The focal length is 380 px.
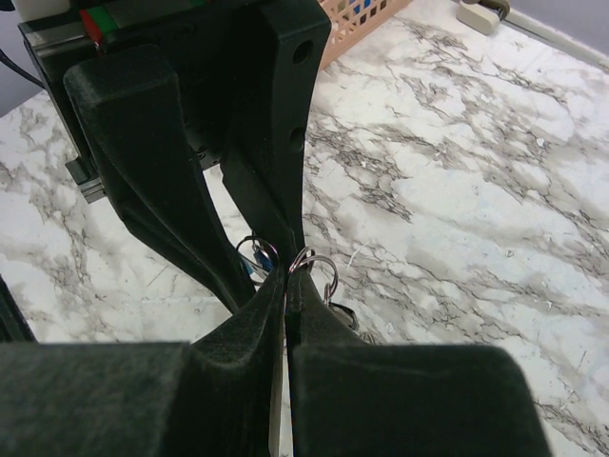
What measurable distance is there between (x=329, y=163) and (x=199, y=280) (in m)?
0.31

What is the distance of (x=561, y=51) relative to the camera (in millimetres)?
490

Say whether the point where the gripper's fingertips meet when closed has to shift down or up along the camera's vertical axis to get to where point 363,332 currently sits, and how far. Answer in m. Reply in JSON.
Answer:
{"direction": "down", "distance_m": 0.081}

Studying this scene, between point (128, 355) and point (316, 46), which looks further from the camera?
point (316, 46)

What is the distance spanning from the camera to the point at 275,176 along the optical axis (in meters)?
0.14

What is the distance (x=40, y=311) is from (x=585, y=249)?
1.909 ft

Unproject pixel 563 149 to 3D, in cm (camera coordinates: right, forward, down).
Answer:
(29.5, 42.4, -9.3)

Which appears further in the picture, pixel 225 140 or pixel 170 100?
pixel 225 140

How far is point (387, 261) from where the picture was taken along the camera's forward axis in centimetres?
39.0

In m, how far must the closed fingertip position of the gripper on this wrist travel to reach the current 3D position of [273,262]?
0.03

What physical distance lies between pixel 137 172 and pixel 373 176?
0.36 metres

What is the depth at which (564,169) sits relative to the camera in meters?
0.41

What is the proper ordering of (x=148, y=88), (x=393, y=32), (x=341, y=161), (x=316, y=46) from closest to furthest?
(x=148, y=88)
(x=316, y=46)
(x=341, y=161)
(x=393, y=32)

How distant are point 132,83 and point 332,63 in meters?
0.49

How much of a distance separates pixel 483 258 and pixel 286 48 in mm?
343

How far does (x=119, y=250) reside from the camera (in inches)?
17.06

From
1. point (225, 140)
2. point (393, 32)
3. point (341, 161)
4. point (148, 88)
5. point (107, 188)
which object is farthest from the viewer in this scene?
point (393, 32)

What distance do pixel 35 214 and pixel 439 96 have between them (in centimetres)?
53.6

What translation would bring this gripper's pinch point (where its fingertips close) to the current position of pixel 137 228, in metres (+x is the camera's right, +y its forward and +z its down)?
(-0.065, 0.011, -0.019)

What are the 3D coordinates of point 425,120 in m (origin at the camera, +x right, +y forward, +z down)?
(0.148, 0.462, -0.136)

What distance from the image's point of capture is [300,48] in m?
0.11

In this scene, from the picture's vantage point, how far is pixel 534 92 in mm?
463

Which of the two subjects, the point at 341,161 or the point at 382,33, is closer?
the point at 341,161

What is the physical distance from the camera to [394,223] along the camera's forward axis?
408 mm

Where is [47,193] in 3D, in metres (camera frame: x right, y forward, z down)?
(-0.338, 0.483, -0.048)

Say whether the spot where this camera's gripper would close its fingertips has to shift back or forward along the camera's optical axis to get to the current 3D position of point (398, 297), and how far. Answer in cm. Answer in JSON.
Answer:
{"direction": "forward", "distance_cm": 22.4}

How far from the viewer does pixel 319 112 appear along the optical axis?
1.598ft
